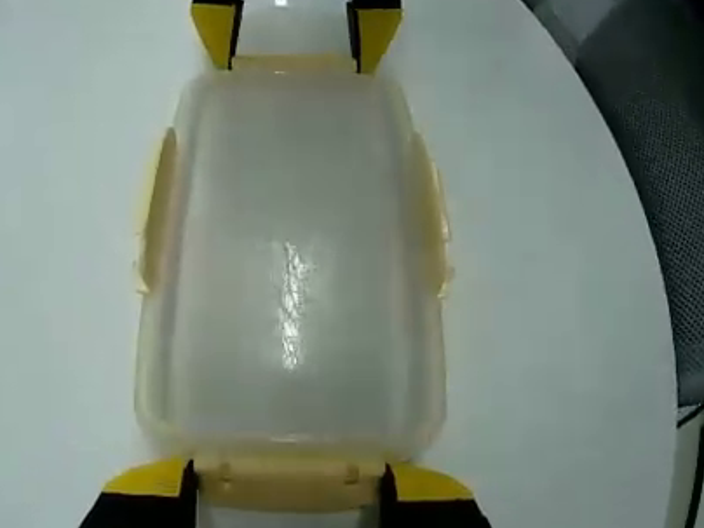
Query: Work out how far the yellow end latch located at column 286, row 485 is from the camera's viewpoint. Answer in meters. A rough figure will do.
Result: about 0.10 meters
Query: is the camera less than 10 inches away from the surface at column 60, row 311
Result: yes
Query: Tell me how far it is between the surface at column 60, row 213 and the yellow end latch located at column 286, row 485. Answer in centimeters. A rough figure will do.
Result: about 15 centimeters
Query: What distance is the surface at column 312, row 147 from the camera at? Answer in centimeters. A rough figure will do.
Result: about 16 centimeters
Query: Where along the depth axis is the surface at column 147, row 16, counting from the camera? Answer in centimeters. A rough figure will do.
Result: about 19 centimeters
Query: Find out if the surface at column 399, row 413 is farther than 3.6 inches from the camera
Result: yes
